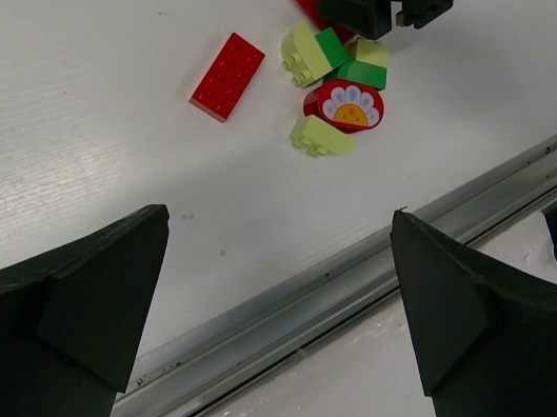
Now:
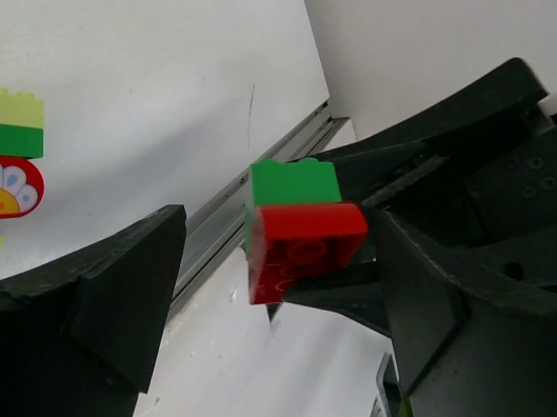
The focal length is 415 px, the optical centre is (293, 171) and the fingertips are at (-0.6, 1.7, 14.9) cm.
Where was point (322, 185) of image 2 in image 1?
out of view
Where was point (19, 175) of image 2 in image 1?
[369, 99]
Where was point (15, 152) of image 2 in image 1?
[369, 82]
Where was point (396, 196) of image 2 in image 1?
out of view
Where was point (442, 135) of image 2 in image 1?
out of view
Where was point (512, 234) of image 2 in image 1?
out of view
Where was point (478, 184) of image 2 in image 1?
out of view
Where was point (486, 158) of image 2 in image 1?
out of view
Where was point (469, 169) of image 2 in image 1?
out of view
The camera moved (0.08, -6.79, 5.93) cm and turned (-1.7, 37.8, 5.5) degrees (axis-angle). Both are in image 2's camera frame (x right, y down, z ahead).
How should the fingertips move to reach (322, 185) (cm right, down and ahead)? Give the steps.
Match in image 1: out of view, so can't triangulate
Depth ≈ 15.1 cm
Right of the camera = (x − centre x) × depth ÷ focal length = (322 − 293) × 15.1 ÷ 415 = 1.1 cm
Down from the camera = (y − centre y) × depth ÷ focal length = (185 − 171) × 15.1 ÷ 415 = 0.5 cm
From the fingertips = (right, down, depth) − fingertips = (1.1, 0.5, 15.1) − (-0.6, 1.7, 14.9) = (1.7, -1.2, 0.2) cm
Is that point where the fingertips would close? maybe
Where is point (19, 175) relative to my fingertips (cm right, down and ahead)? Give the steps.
Match in image 1: (369, 99)
Lens distortion: small
With the camera's turn undone = (369, 99) rotated by (1.7, -37.8, -5.5) degrees = (68, 84)
Parallax in y = 84 − 175 = -91 px
Pixels from centre = 84 − 171 = -87 px
Depth = (focal length × move down − pixels from centre × move ahead) ÷ parallax = (415 × (-6.79) − (-87) × 5.93) ÷ (-91) = (-2817.85 − (-515.91)) ÷ (-91) = -2301.94 ÷ (-91) = 25.3 cm
Right of the camera ≈ -17.0 cm
Down from the camera ≈ 0.3 cm
From the fingertips = (right, down, depth) − fingertips = (-17.0, 0.3, 25.3) − (-0.6, 1.7, 14.9) = (-16.4, -1.4, 10.4) cm
Is that point where the fingertips would close? no
